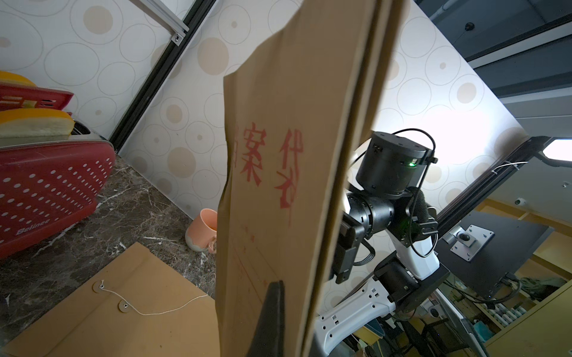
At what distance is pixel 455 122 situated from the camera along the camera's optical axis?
64.9 centimetres

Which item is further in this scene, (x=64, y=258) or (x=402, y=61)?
(x=402, y=61)

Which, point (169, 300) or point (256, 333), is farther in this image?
point (169, 300)

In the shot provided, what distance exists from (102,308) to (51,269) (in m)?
0.106

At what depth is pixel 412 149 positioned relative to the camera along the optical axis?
21.4 centimetres

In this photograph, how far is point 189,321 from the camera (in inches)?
17.31

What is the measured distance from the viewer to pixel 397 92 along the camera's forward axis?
0.641 meters

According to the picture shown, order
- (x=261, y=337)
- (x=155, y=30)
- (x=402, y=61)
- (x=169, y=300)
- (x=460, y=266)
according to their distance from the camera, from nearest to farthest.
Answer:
(x=261, y=337) < (x=169, y=300) < (x=155, y=30) < (x=402, y=61) < (x=460, y=266)

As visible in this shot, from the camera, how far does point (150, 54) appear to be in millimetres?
595

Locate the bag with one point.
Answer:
[293, 139]

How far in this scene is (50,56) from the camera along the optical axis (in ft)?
1.339

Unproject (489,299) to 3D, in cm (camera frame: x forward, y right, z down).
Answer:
(51.5, 53.1, 29.2)

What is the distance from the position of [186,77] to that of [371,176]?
68.2 cm

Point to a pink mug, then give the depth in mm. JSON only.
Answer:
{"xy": [203, 229], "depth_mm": 564}

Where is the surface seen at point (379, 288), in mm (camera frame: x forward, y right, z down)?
(449, 214, 231)

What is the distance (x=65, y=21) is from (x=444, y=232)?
1127 mm

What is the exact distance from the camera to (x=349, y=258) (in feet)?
0.625

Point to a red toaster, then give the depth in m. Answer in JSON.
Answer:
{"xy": [46, 191], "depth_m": 0.296}

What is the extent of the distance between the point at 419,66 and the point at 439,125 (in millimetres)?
188

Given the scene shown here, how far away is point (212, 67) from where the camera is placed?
0.657 m
